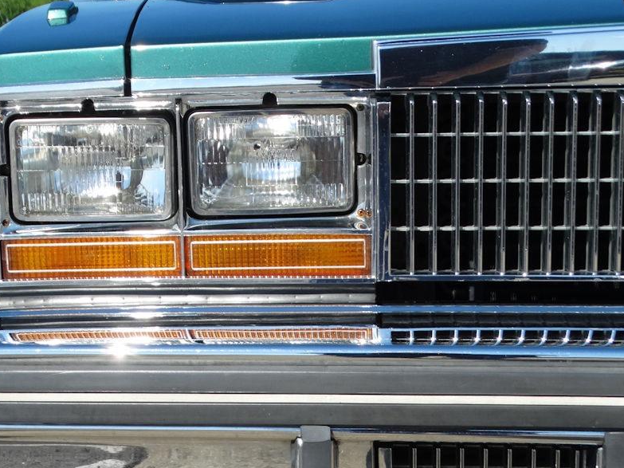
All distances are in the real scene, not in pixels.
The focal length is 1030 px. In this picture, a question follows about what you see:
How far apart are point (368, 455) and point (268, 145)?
1.93 ft

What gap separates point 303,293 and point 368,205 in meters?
0.20

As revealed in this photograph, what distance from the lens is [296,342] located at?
5.72ft

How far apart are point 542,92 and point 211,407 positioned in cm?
78

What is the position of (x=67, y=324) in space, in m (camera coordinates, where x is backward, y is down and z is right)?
(-1.87, 0.17, -0.45)

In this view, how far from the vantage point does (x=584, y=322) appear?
185 cm

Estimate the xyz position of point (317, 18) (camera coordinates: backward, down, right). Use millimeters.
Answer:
(-1848, -383, 9)

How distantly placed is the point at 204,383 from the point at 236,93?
1.70 ft

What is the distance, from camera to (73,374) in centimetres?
172

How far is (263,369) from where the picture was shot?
169 centimetres

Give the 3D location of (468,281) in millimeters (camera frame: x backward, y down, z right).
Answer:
(-1885, 86, 283)

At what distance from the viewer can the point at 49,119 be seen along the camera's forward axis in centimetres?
188

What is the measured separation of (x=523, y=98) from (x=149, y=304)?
0.77 m

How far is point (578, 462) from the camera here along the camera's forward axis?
67.8 inches

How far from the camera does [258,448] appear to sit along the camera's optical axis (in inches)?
67.8

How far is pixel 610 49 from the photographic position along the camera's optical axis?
1759 mm

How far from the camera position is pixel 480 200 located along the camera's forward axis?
184cm

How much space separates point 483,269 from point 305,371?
41 cm
